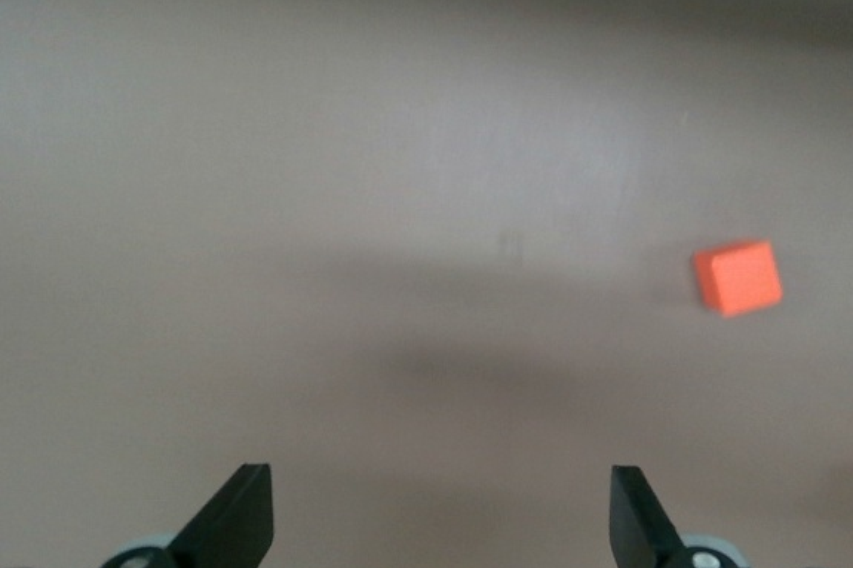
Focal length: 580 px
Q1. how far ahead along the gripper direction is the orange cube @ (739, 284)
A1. Approximately 0.313 m.

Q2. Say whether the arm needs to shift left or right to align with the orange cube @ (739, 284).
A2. Right.

